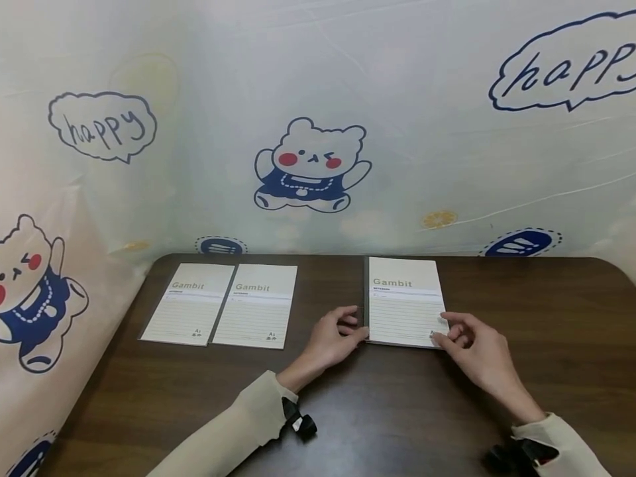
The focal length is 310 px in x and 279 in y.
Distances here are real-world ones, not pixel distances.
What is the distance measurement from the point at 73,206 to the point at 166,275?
27.0cm

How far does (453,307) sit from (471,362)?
0.676 ft

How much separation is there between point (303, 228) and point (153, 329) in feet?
1.226

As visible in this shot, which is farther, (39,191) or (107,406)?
(107,406)

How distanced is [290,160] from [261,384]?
1.214ft

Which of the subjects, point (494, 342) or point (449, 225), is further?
point (449, 225)

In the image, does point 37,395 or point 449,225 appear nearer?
point 37,395

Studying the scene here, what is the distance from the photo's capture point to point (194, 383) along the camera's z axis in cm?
51.1

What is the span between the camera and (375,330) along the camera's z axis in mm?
569

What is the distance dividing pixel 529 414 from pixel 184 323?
56.3 centimetres

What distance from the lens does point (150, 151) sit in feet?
1.552

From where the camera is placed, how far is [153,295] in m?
0.664

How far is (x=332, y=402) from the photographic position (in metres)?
0.506

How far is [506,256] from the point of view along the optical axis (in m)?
0.724

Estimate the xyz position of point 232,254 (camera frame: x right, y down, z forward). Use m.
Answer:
(-0.211, 0.042, 0.744)

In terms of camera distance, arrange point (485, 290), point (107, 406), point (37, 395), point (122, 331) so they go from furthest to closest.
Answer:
point (485, 290) → point (122, 331) → point (107, 406) → point (37, 395)

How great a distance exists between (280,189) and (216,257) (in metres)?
0.301

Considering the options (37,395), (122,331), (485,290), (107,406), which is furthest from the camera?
(485,290)

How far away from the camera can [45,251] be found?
1.389 ft

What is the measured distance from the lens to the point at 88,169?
1.621 feet

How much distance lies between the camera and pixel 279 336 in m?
0.577

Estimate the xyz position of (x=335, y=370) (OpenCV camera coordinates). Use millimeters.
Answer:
(29, 255, 549)

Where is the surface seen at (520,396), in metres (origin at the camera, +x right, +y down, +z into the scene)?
(0.259, 0.227, 0.429)
